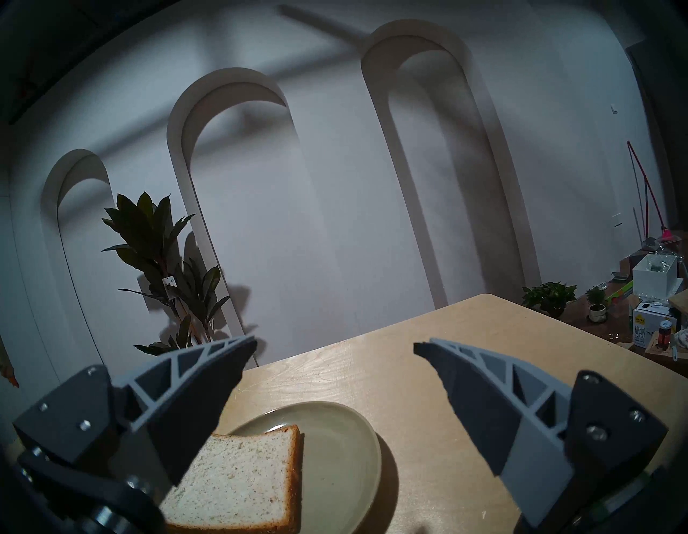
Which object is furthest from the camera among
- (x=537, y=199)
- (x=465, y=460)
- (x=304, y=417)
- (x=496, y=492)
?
(x=537, y=199)

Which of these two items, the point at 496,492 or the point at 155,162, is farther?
the point at 155,162

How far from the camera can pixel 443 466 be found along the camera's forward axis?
0.19 m

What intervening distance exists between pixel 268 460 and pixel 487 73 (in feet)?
7.33

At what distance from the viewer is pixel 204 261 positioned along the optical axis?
5.215ft

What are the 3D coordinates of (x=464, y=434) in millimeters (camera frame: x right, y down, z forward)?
(111, 150, 214)

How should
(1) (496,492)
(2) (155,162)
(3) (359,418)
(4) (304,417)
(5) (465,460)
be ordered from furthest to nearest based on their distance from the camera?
(2) (155,162) > (4) (304,417) > (3) (359,418) > (5) (465,460) > (1) (496,492)

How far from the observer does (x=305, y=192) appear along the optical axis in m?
1.74

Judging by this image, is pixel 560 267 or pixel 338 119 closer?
pixel 338 119

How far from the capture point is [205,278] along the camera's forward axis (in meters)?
1.53

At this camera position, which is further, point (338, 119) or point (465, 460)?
point (338, 119)

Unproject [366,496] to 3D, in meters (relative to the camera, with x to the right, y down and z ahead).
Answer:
(0.018, 0.161, 0.163)

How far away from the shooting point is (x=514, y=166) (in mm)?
1583

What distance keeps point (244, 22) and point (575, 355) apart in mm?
2276

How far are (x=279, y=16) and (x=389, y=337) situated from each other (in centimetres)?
208.9

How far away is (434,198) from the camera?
1783mm

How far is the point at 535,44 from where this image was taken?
1.50 meters

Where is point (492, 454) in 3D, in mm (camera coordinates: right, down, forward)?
(46, 57, 69)

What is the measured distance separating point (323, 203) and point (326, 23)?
1.20 m

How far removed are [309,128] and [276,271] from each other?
938mm

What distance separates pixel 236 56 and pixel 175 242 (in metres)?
1.24

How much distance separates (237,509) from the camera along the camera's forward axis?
0.553 feet

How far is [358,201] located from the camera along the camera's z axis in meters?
1.58
